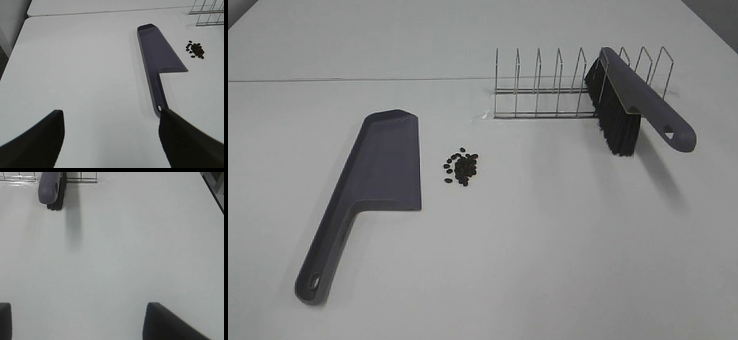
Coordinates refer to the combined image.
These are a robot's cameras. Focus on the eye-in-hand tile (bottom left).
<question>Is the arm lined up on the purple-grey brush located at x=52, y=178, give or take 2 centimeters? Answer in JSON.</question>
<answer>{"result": false}</answer>
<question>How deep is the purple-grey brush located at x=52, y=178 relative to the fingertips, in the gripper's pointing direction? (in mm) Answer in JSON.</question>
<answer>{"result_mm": 292}</answer>
